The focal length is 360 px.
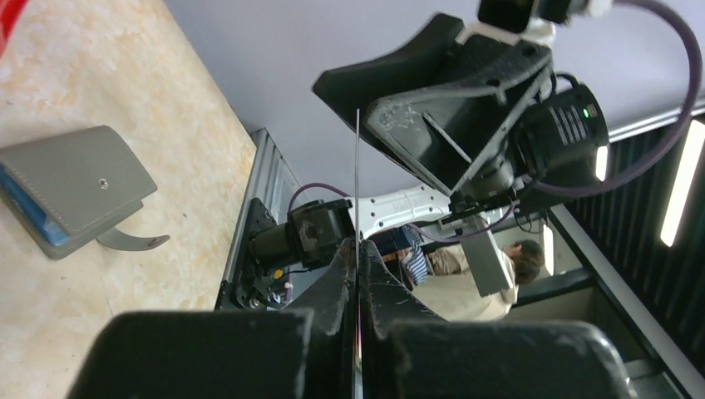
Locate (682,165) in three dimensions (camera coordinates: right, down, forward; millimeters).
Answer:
(2298, -245, 2513)

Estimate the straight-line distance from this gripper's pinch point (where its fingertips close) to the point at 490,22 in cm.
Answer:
20.1

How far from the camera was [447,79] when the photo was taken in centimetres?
23.7

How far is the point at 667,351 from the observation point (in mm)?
3037

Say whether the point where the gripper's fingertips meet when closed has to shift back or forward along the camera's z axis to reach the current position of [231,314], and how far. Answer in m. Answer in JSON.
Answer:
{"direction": "back", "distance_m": 0.116}

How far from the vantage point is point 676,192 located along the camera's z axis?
2.621 meters

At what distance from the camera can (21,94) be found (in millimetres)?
269

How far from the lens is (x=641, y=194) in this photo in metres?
2.983

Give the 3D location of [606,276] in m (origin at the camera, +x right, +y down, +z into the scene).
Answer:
(2.473, 0.766, 3.543)

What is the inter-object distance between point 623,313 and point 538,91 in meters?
4.116

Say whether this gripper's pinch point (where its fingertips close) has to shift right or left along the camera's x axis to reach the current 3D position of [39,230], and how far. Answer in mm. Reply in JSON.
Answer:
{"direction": "left", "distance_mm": 218}

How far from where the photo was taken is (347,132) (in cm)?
76.7

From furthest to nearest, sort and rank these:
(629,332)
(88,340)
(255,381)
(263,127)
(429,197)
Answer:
1. (629,332)
2. (263,127)
3. (429,197)
4. (88,340)
5. (255,381)

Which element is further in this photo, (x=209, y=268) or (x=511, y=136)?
(x=209, y=268)

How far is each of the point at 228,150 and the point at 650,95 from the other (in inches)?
34.46

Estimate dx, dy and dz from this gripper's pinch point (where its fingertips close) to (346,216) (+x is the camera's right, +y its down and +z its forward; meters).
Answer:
(-0.017, 0.004, 0.340)

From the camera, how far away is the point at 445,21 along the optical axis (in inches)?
9.44

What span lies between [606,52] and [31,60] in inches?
34.46

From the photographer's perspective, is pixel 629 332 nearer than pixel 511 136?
No

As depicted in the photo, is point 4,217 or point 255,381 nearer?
point 255,381

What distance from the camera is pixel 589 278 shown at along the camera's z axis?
3.752 meters

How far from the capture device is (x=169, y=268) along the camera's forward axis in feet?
1.174

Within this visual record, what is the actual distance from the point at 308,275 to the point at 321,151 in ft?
0.886

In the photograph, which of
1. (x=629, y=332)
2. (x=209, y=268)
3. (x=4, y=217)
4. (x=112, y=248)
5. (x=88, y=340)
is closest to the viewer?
(x=4, y=217)

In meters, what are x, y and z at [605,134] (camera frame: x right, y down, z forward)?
(0.181, -0.048, 0.260)

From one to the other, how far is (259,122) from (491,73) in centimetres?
61.0

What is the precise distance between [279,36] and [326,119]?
179mm
